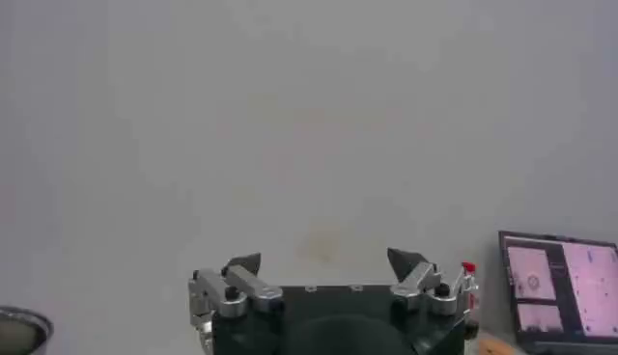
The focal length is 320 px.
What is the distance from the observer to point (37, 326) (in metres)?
0.429

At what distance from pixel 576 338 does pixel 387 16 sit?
82.7 cm

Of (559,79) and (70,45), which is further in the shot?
(559,79)

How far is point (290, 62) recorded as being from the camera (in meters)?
0.742

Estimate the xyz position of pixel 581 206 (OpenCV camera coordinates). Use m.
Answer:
(0.706, 0.061, 0.830)

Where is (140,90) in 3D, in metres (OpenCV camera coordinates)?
(-0.383, -0.208, 0.706)

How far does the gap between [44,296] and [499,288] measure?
102.9 centimetres

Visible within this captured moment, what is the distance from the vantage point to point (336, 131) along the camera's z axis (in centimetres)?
76.5

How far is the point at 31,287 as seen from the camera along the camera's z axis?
648mm

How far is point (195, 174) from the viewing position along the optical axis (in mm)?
719

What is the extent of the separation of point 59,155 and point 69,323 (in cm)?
35.4

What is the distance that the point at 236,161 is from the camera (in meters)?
0.733

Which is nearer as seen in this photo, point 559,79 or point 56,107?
point 56,107

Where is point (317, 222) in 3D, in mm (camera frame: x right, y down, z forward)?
(10, 91, 758)

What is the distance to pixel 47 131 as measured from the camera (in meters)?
0.674

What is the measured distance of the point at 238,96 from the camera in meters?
0.734

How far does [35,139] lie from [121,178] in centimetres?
19.0

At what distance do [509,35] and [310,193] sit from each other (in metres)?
0.636

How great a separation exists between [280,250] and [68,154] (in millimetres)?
503

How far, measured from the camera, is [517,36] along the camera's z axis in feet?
2.608
